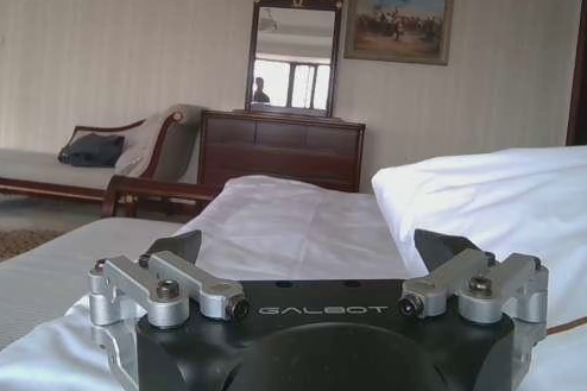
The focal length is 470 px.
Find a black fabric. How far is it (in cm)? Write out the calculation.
Position in the image: (95, 150)
Edge pixels: (61, 150), (121, 150)
Apparent size = 121 - 61 = 60 px
Real size ~ 44.6 cm
Depth = focal length * real size / apparent size = 470 * 44.6 / 60 = 349.4 cm
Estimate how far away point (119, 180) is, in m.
1.885
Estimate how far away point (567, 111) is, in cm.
356.0
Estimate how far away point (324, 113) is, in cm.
370.3
